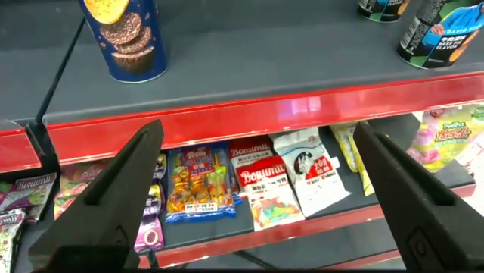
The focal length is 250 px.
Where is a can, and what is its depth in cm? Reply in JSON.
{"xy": [122, 20], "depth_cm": 21.4}
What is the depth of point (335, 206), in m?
0.622
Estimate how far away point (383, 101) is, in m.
0.278
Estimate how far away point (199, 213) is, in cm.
56.7
